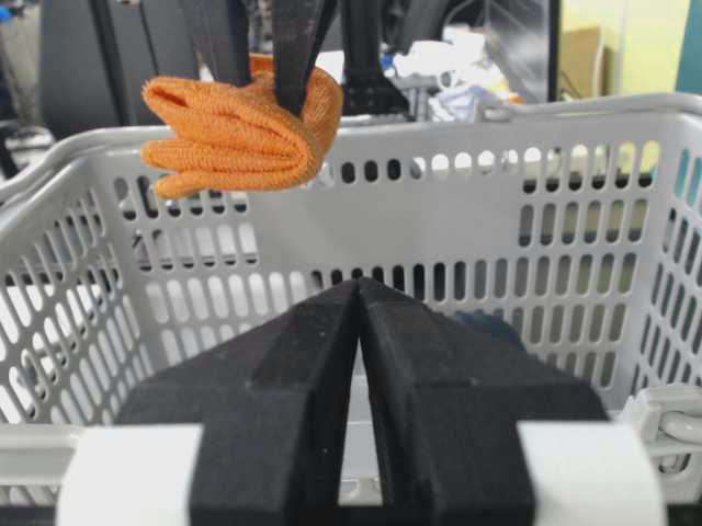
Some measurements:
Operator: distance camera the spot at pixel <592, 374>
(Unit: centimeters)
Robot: 46.8 centimeters
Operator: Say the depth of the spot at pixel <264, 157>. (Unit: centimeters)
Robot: 22.3 centimeters
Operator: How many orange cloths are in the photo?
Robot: There is one orange cloth.
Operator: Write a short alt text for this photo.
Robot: A folded cloth is held in dark gripper fingers above a slotted plastic basket.
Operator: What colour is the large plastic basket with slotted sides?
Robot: Light grey
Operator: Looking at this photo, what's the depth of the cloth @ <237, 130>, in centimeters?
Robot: 22.2 centimeters
